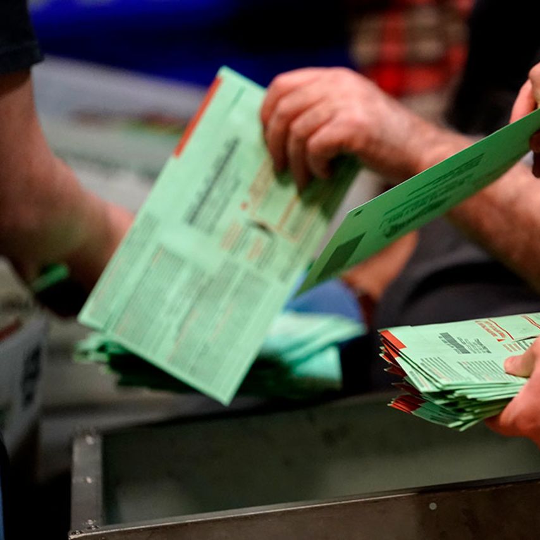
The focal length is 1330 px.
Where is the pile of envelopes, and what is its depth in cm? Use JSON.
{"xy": [273, 367], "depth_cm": 115.7}
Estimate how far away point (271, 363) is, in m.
1.160
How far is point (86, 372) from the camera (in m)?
1.629
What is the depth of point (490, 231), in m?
1.194
